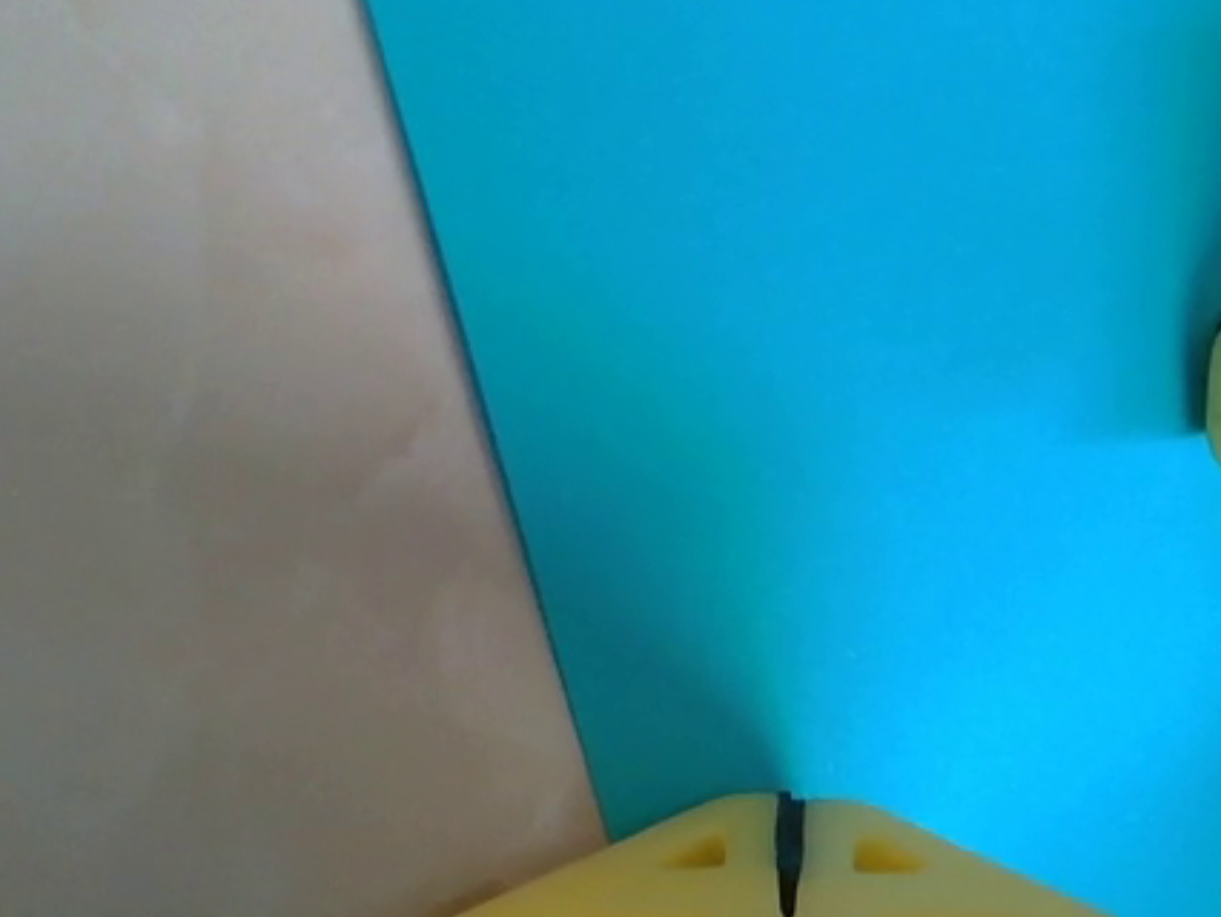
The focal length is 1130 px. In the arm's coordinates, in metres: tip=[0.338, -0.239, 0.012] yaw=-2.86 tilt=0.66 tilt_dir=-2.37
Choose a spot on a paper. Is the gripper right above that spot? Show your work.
Paper: at (869, 107)
Where the gripper would land: (773, 849)
Offset right in the picture ≈ 0.007 m
Offset up in the picture ≈ 0.061 m
Picture right, in the arm's axes = (cos(yaw), sin(yaw)) = (cos(-2.86), sin(-2.86)) = (-0.961, -0.278)
Picture up, in the arm's axes = (-sin(yaw), cos(yaw)) = (0.278, -0.961)
Move = offset right * picture right + offset up * picture up = 0.007 * (-0.961, -0.278) + 0.061 * (0.278, -0.961) = (0.010, -0.061) m
Goal = tip + move = (0.338, -0.239) + (0.010, -0.061) = (0.348, -0.300) m
Distance to move = sqrt(0.010^2 + (-0.061)^2) = 0.062 m
Lined up (within 0.02 m)? 0.062 >= 0.02, so no
